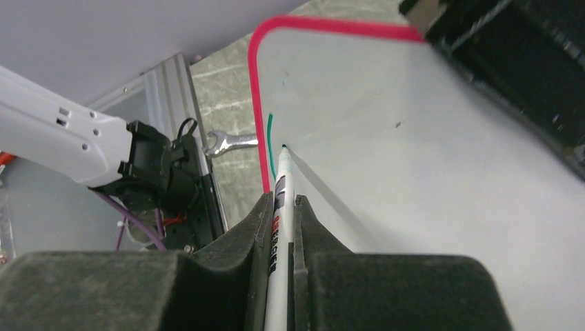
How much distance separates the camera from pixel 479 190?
0.458 ft

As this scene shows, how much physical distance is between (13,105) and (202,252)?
24.3 cm

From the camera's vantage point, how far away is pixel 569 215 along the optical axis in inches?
4.97

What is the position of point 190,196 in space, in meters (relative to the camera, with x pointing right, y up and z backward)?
(-0.149, -0.045, -0.414)

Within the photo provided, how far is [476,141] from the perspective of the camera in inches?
5.07

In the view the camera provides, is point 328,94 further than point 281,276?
Yes

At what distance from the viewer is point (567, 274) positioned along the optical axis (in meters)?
0.141

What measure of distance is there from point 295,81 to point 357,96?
3.5 centimetres

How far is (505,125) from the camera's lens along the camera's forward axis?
0.393 ft

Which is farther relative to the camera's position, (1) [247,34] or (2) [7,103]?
(1) [247,34]

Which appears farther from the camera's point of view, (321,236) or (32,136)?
(32,136)

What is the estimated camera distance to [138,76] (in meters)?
0.587

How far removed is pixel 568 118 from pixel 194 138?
0.461 m

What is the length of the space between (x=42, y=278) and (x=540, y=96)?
0.133 metres

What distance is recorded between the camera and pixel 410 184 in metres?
0.155

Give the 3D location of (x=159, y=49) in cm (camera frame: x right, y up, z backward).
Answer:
(-26.0, 21.4, -55.7)

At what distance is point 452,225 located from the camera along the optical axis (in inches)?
6.06

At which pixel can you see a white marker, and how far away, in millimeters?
(283,172), 156 millimeters
